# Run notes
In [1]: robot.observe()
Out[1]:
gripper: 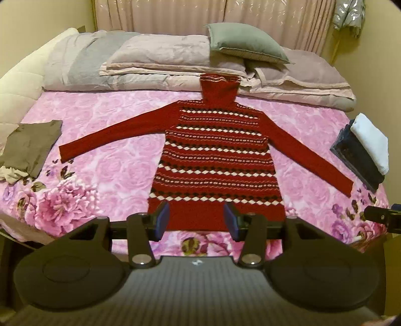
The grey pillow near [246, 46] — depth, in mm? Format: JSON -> {"estimate_mm": 732}
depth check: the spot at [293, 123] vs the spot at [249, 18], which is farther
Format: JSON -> {"estimate": "spot at [249, 18]"}
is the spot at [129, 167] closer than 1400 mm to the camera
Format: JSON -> {"estimate": true}
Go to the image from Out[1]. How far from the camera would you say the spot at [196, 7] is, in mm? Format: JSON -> {"estimate_mm": 1387}
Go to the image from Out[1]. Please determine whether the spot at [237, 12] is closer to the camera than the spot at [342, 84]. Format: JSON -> {"estimate": false}
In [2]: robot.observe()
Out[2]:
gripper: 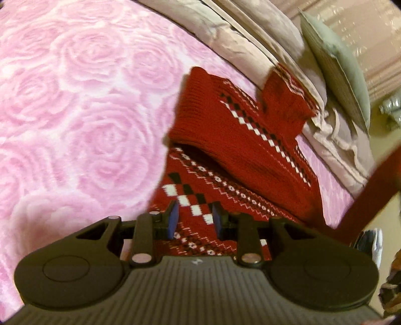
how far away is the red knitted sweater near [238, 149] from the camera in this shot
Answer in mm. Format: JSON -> {"estimate_mm": 304}
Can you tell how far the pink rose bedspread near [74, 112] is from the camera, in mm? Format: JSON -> {"estimate_mm": 181}
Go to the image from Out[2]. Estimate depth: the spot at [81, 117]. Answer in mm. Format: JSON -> {"estimate_mm": 186}
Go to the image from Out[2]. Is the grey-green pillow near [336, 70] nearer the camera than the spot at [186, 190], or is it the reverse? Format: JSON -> {"estimate": "spot at [186, 190]"}
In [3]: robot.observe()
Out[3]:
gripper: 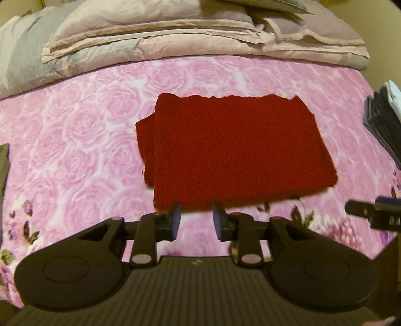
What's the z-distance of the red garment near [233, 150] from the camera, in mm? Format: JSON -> {"estimate_mm": 375}
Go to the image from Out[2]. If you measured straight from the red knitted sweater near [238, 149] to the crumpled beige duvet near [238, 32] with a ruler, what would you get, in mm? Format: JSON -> {"estimate_mm": 293}
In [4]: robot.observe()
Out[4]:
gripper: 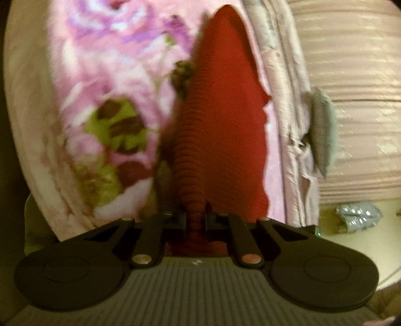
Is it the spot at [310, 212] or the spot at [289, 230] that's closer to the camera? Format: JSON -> {"estimate": "spot at [289, 230]"}
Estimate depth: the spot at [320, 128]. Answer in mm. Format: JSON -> {"estimate_mm": 691}
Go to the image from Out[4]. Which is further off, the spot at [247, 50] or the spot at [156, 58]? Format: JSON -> {"estimate": "spot at [247, 50]"}
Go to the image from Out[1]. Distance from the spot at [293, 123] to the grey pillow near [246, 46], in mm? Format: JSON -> {"estimate_mm": 419}
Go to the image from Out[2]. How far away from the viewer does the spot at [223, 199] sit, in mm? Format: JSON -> {"estimate_mm": 256}
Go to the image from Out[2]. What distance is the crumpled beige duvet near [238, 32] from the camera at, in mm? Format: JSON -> {"estimate_mm": 367}
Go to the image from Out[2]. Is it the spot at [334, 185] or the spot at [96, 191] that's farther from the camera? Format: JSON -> {"estimate": "spot at [334, 185]"}
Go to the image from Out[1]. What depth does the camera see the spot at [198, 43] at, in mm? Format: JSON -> {"estimate_mm": 866}
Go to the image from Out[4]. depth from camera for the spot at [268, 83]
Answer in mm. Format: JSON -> {"estimate_mm": 677}
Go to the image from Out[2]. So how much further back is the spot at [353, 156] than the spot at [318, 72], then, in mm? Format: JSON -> {"estimate_mm": 122}
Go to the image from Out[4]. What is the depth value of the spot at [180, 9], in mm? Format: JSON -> {"estimate_mm": 210}
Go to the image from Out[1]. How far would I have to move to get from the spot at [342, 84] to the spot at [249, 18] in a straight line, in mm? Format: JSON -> {"estimate_mm": 1189}
